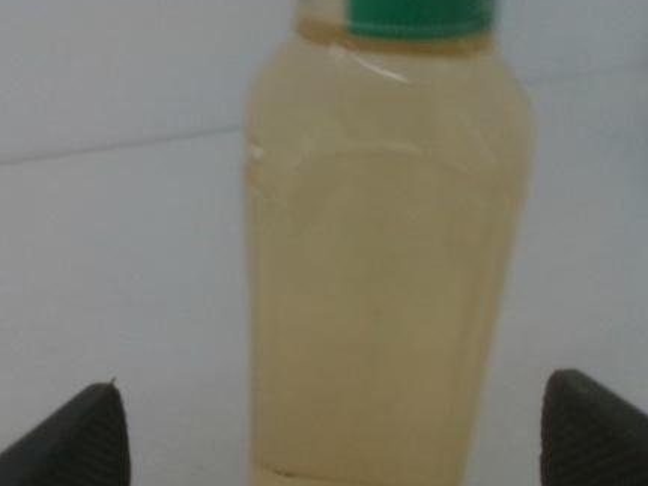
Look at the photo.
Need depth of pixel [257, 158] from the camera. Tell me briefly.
Estimated at 42.2 centimeters.
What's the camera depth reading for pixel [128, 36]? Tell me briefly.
It's about 39.9 centimeters away.
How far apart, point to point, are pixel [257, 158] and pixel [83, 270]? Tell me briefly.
14.3 centimeters
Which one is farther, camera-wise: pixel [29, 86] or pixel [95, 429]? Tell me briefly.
That would be pixel [29, 86].
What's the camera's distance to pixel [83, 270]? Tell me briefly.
Around 31.6 centimeters.
